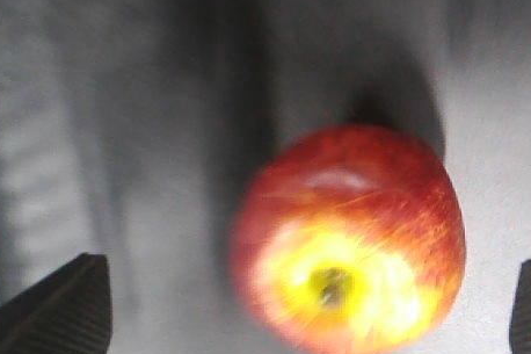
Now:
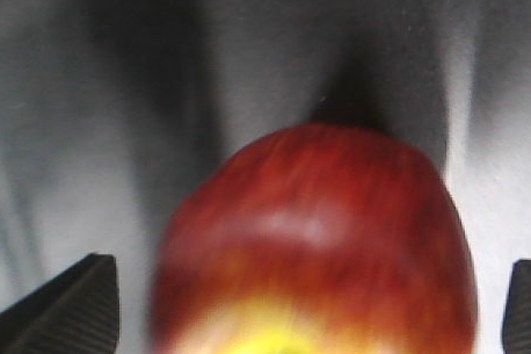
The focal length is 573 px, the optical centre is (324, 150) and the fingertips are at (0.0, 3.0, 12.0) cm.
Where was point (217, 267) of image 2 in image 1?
[293, 204]
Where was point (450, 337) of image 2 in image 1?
[446, 255]
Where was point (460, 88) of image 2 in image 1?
[453, 106]
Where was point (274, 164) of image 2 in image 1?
[329, 140]
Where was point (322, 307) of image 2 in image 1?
[363, 228]
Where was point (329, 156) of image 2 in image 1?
[366, 135]
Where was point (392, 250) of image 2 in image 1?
[408, 192]
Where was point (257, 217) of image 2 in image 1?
[320, 170]
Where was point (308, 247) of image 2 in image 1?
[354, 188]
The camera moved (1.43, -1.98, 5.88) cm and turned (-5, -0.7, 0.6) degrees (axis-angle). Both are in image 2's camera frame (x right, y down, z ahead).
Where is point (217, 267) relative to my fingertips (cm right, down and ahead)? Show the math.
In image 1: (293, 204)
Lens distortion: small
Without the rotation = (293, 204) rotated by (5, 0.7, -0.6) degrees = (300, 154)
Shift in y = 154 − 267 = -113 px
Pixels from centre = 154 − 150 = 4 px
Depth = (focal length × move down − pixels from centre × move ahead) ÷ shift = (573 × (-1.98) − 4 × 5.88) ÷ (-113) = (-1134.54 − 23.52) ÷ (-113) = -1158.06 ÷ (-113) = 10.2 cm
Right of the camera = (x − centre x) × depth ÷ focal length = (217 − 324) × 10.2 ÷ 573 = -1.9 cm
Down from the camera = (y − centre y) × depth ÷ focal length = (267 − 150) × 10.2 ÷ 573 = 2.1 cm
From the fingertips = (right, down, depth) − fingertips = (-1.9, 2.1, 10.2) − (0.0, 3.0, 12.0) = (-1.9, -0.9, -1.8) cm
Would closing now pinch that exact spot? maybe
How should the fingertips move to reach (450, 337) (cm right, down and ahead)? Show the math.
In image 1: (446, 255)
Lens distortion: small
Without the rotation = (446, 255) rotated by (5, 0.7, -0.6) degrees = (453, 203)
Shift in y = 203 − 337 = -134 px
Pixels from centre = 203 − 150 = 53 px
Depth = (focal length × move down − pixels from centre × move ahead) ÷ shift = (573 × (-1.98) − 53 × 5.88) ÷ (-134) = (-1134.54 − 311.64) ÷ (-134) = -1446.18 ÷ (-134) = 10.8 cm
Right of the camera = (x − centre x) × depth ÷ focal length = (450 − 324) × 10.8 ÷ 573 = 2.4 cm
Down from the camera = (y − centre y) × depth ÷ focal length = (337 − 150) × 10.8 ÷ 573 = 3.5 cm
From the fingertips = (right, down, depth) − fingertips = (2.4, 3.5, 10.8) − (0.0, 3.0, 12.0) = (2.4, 0.5, -1.2) cm
Would closing now pinch that exact spot? maybe
